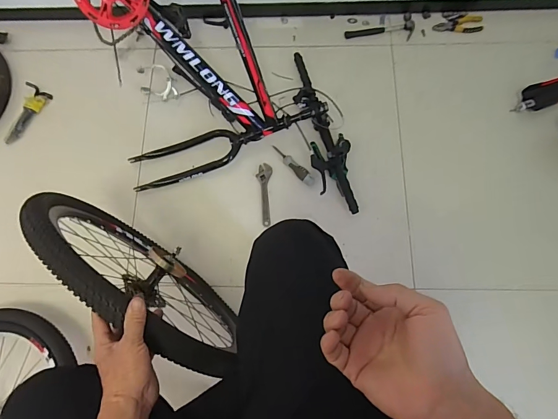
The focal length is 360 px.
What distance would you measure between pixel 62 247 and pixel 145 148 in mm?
654

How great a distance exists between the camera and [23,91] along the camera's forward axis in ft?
3.723

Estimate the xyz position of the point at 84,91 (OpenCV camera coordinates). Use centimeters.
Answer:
(-62.2, -37.2, 114.4)

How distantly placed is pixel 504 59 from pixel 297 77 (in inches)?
24.48

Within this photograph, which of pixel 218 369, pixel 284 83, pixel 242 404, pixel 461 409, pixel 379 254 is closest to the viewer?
pixel 461 409

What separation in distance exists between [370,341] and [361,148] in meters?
0.800

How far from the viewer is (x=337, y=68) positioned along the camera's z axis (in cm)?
114.9

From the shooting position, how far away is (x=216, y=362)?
0.535 metres

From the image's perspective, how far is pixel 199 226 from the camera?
1019 millimetres

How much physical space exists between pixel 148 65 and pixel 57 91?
30.2 centimetres

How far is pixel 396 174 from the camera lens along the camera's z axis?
41.33 inches

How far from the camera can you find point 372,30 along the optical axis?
3.865 feet

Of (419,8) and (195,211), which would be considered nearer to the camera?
(195,211)

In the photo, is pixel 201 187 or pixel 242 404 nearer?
pixel 242 404

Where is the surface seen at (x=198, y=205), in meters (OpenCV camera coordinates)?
(-0.233, -0.010, 1.027)

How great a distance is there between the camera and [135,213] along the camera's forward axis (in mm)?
1049

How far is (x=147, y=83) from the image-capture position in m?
1.151

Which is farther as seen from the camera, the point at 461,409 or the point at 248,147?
the point at 248,147

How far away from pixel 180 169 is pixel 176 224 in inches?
6.51

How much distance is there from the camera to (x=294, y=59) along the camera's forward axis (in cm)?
115.6

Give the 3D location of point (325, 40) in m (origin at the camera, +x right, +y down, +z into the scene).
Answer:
(0.144, -0.533, 1.170)

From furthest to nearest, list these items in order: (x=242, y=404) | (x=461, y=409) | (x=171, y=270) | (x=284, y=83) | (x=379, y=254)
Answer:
1. (x=284, y=83)
2. (x=379, y=254)
3. (x=171, y=270)
4. (x=242, y=404)
5. (x=461, y=409)

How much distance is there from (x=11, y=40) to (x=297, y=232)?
4.212ft
